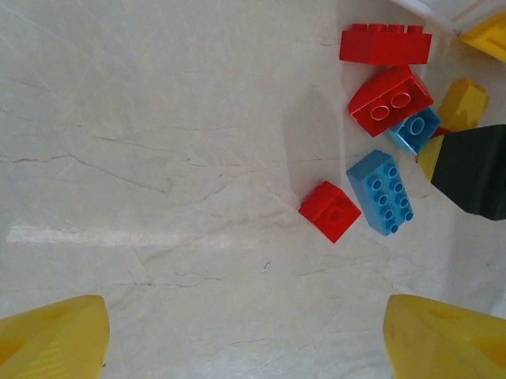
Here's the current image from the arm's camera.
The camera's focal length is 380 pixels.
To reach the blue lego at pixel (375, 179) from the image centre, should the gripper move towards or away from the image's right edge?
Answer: towards
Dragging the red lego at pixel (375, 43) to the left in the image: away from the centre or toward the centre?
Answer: toward the centre
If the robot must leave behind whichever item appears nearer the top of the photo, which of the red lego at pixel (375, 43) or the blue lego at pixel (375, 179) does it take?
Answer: the blue lego
